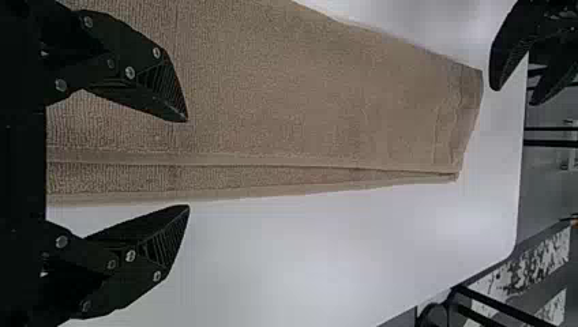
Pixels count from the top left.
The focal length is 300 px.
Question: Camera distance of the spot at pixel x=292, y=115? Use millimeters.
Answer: 289 millimeters.

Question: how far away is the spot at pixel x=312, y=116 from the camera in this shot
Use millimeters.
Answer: 302 millimeters.

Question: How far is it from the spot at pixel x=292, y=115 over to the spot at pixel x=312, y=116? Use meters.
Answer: 0.024 meters.

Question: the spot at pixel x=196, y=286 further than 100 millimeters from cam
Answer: Yep.

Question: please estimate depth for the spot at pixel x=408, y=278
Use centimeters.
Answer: 42.1 centimeters.

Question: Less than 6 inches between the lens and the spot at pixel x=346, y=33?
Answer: Nope.

